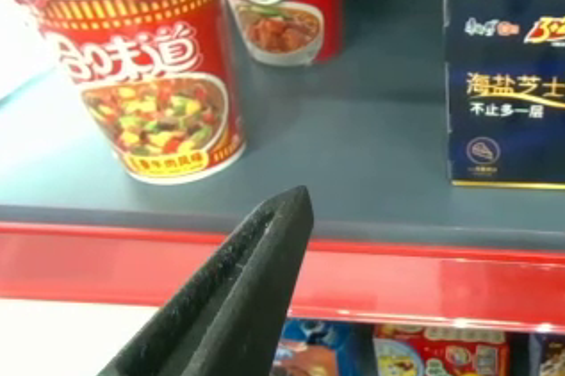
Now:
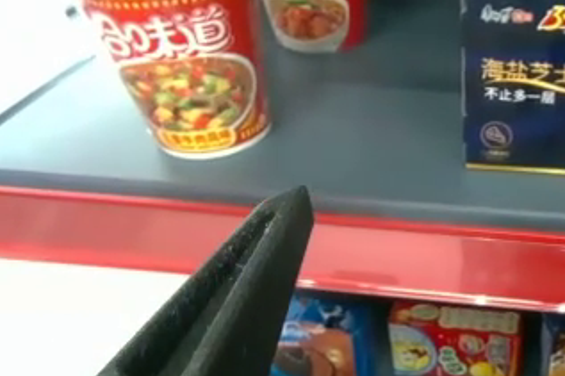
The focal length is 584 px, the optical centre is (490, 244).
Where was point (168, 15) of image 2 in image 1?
[131, 34]
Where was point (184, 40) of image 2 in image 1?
[149, 60]
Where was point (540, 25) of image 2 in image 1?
[527, 38]
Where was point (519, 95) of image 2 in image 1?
[506, 109]
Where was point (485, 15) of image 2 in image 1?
[469, 28]
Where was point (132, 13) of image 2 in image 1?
[92, 33]
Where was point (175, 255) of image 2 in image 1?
[148, 287]
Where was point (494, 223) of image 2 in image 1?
[485, 244]
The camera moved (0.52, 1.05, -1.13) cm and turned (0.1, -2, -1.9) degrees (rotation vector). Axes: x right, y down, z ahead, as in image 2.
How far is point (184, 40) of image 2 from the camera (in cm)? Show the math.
In image 1: (149, 60)
Lens distortion: small
With the camera's turn undone = (149, 60) rotated by (-0.1, 2, 1.9) degrees = (182, 54)
Parallax in y = 54 - 40 = 14 px
Pixels from centre = 54 - 244 = -190 px
Depth = (focal length × move down - pixels from centre × move ahead) / parallax = (584 × 1.05 - (-190) × (-1.13)) / 14 = (613.2 - 214.7) / 14 = 398.5 / 14 = 28.5 cm
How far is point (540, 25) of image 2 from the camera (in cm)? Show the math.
In image 1: (527, 38)
Lens distortion: small
With the camera's turn undone = (527, 38) rotated by (-0.1, 2, 1.9) degrees = (554, 40)
Parallax in y = 40 - 25 = 15 px
Pixels from centre = 40 - 244 = -204 px
Depth = (focal length × move down - pixels from centre × move ahead) / parallax = (584 × 1.05 - (-204) × (-1.13)) / 15 = (613.2 - 230.52) / 15 = 382.68 / 15 = 25.5 cm
